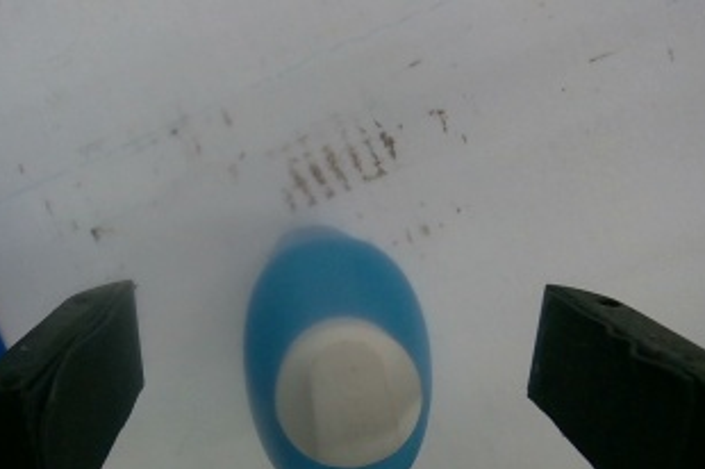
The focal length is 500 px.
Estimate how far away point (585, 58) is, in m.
0.283
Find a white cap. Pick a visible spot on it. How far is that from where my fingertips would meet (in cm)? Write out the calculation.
Where the fingertips would meet: pixel (326, 306), depth: about 11.4 cm
White cap: pixel (349, 383), depth: about 10.1 cm
Forward = object depth - fingertip depth = 10.1 - 11.4 = -1.3 cm
Right of the fingertips: about 0.4 cm
Down from the fingertips: about 1.5 cm
Straight-line distance = sqrt(forward^2 + right^2 + down^2) = sqrt((-1.3)^2 + 0.4^2 + 1.5^2) = 2.0 cm
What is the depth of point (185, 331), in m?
0.300
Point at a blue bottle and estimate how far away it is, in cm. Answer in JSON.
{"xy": [335, 335], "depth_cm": 10.6}
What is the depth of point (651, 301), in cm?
29.6
